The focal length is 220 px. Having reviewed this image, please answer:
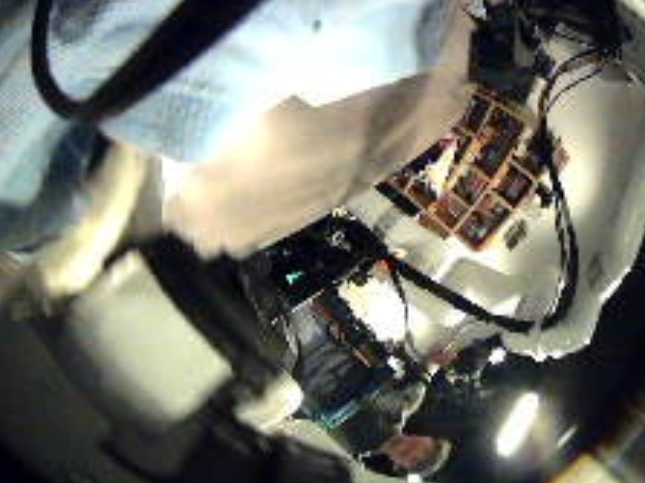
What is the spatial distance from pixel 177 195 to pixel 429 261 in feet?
1.772

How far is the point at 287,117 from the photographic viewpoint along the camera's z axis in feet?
0.558

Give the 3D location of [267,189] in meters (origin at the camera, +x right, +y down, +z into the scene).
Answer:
(-0.060, -0.055, 0.232)

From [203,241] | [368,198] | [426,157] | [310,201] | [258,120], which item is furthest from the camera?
[426,157]

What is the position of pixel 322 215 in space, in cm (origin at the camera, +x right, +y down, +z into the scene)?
(0.0, -4.5, 39.6)

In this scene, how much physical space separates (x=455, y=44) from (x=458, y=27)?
3.9cm

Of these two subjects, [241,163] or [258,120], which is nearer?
[258,120]

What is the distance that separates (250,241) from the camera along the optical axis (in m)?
0.297

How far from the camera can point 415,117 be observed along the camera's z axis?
0.366 meters

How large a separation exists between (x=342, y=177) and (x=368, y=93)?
0.455ft

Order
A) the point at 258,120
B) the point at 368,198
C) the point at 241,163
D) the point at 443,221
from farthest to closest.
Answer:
1. the point at 443,221
2. the point at 368,198
3. the point at 241,163
4. the point at 258,120

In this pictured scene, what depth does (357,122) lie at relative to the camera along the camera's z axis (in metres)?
0.249

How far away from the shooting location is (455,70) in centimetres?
36.0

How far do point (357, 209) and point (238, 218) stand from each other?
404 mm

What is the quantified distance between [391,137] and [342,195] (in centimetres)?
13.6

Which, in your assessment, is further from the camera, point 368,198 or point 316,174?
point 368,198

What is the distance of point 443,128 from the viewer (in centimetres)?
59.6

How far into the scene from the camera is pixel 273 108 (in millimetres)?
151

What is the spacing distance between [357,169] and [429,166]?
1.544 metres

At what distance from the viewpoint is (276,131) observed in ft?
0.573

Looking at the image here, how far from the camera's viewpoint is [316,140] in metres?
0.223

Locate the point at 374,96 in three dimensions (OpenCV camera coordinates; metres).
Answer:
(0.073, -0.173, 0.233)

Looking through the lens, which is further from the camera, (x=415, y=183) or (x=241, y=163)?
(x=415, y=183)
